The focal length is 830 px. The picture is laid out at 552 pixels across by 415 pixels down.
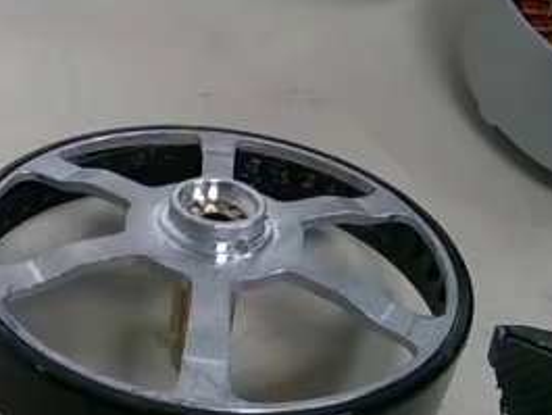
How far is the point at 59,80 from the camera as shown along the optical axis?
191 mm

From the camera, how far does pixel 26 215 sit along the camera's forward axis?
0.14 meters

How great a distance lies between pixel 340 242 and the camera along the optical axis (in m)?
0.16

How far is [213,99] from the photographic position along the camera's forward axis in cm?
19.4

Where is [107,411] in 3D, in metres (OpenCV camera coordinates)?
(-0.021, 0.025, 0.098)

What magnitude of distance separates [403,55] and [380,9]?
0.02 metres

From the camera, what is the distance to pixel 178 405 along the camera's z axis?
99 mm

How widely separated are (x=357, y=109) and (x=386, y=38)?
2.7 centimetres

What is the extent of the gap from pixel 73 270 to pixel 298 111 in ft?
0.29

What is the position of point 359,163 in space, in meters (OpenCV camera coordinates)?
(0.018, -0.009, 0.187)

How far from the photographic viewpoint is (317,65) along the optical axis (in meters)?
0.21

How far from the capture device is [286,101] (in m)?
0.20

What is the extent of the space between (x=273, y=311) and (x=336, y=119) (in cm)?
6.0

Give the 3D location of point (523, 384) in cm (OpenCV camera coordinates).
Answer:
(2.8, 2.1, 9.9)

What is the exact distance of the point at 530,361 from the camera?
98mm

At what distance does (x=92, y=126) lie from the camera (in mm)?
182

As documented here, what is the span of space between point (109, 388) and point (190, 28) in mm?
129
